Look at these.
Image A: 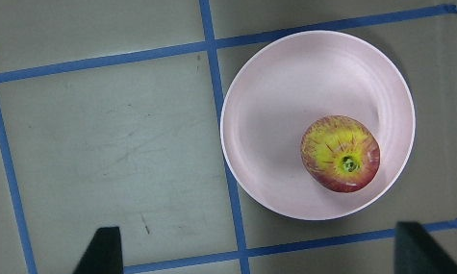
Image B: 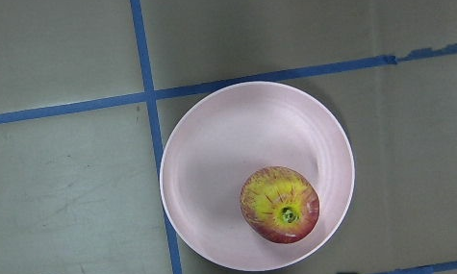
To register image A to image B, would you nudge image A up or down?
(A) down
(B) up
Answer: (A) down
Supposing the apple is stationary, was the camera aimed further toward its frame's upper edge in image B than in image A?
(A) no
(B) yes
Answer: (B) yes
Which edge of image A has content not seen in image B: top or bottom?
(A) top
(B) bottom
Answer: (B) bottom
